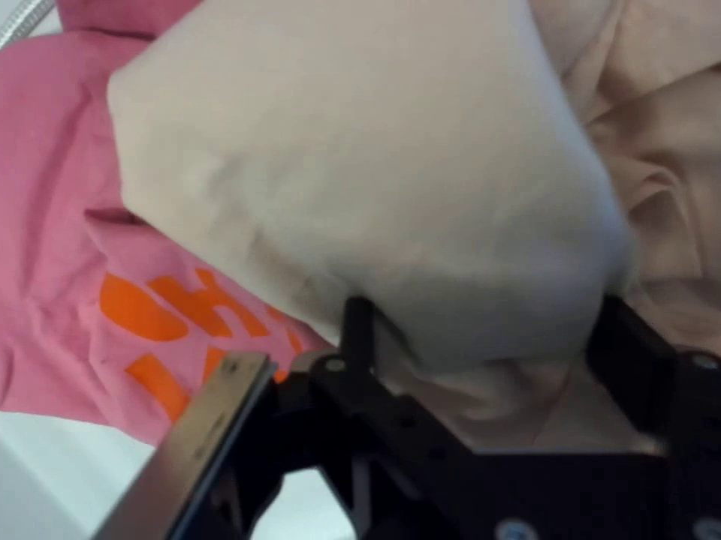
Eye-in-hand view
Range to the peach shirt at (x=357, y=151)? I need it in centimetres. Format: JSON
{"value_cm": 13.6}
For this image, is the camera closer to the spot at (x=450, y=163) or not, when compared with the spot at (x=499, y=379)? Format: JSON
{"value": true}
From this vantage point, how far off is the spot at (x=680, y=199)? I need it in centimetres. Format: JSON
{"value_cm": 15.5}
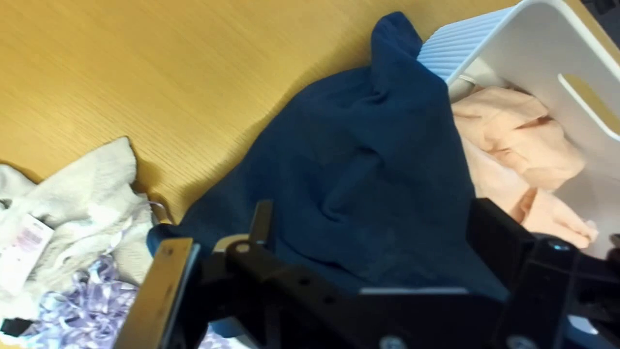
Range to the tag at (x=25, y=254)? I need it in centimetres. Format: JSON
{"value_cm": 42.8}
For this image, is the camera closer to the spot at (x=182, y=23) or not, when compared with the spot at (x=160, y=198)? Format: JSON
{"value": true}
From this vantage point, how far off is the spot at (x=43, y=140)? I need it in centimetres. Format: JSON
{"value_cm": 41.8}
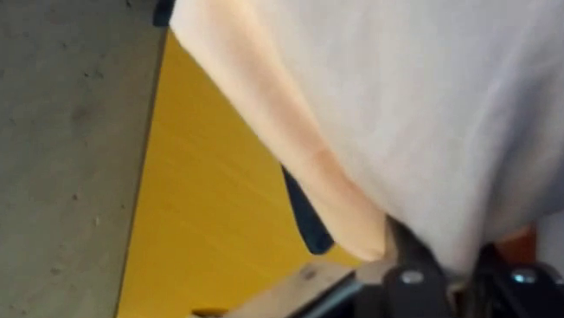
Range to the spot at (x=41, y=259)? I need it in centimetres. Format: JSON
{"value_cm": 65.2}
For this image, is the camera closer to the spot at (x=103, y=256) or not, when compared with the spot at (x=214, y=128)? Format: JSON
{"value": false}
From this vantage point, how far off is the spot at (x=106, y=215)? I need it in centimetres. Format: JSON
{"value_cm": 72.9}
